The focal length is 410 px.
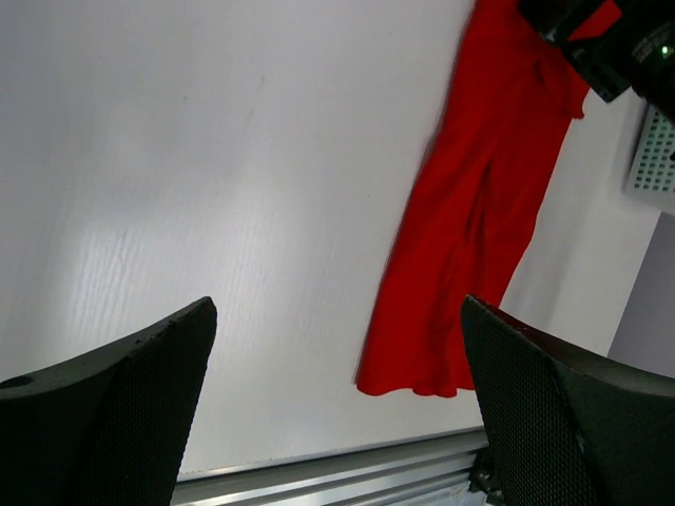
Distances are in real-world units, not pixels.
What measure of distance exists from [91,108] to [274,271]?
167 millimetres

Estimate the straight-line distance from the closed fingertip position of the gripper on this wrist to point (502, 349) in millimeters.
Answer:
61

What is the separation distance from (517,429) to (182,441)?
9.2 cm

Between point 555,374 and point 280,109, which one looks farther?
point 280,109

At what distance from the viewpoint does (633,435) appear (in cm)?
6.1

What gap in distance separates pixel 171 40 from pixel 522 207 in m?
0.405

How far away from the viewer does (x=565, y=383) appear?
3.12 inches

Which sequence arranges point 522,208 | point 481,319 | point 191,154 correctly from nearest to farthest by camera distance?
point 481,319, point 191,154, point 522,208

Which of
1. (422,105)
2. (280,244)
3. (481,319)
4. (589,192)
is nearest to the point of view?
(481,319)

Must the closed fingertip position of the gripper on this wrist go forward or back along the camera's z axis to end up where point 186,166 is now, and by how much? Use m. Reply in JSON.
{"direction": "forward", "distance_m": 0.129}

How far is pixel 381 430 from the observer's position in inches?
18.52

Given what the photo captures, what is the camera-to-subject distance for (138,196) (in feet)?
0.876

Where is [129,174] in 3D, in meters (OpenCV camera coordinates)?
(-0.133, -0.048, 0.261)

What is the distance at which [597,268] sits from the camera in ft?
2.158

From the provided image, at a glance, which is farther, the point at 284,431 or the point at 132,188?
the point at 284,431

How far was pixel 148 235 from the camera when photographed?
0.908 ft

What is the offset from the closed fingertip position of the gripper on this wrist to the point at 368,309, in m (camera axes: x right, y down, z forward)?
(0.030, 0.040, 0.258)

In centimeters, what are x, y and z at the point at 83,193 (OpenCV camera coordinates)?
(-15.5, -3.4, 25.0)

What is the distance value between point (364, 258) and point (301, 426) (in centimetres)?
17.5

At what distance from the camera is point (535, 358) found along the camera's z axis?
92 millimetres

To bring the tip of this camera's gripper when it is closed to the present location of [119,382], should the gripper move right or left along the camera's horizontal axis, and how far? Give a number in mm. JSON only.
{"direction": "left", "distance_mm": 43}

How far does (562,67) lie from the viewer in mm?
457

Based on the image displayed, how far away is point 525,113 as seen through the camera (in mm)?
441

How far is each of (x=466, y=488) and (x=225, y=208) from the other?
558mm

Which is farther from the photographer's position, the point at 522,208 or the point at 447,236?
the point at 522,208

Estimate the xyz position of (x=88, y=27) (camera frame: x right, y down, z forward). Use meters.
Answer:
(-0.141, -0.125, 0.231)

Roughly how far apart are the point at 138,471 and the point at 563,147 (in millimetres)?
567
